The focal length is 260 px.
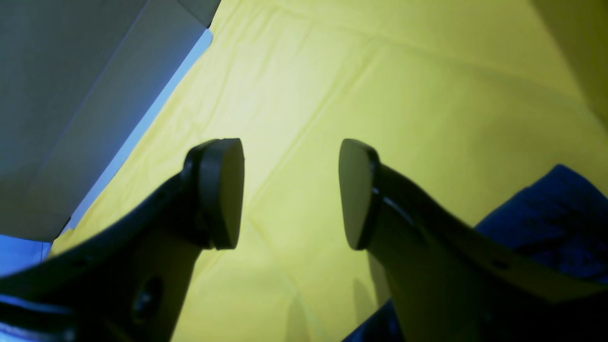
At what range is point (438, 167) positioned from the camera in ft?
0.61

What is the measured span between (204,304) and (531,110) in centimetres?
32.0

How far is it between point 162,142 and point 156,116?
85 millimetres

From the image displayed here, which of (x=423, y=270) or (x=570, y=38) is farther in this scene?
(x=570, y=38)

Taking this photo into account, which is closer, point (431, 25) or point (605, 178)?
point (605, 178)

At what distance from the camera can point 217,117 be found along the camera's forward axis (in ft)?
1.22

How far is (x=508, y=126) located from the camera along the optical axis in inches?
6.72

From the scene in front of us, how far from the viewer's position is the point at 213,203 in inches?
3.21

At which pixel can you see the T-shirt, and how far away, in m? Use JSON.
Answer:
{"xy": [555, 214], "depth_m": 0.139}

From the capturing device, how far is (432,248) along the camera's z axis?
6.2 centimetres

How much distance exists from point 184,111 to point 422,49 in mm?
366

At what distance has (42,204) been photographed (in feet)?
1.63

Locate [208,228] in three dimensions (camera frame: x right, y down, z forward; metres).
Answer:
(-0.032, 0.019, 0.087)

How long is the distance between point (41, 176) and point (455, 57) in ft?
2.19

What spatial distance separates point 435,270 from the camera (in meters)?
0.06

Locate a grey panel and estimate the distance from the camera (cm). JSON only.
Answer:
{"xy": [71, 95], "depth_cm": 43.2}

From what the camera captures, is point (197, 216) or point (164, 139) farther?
point (164, 139)

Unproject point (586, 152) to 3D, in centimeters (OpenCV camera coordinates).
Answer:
(16.1, -1.1, 14.5)

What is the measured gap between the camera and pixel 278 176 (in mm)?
268
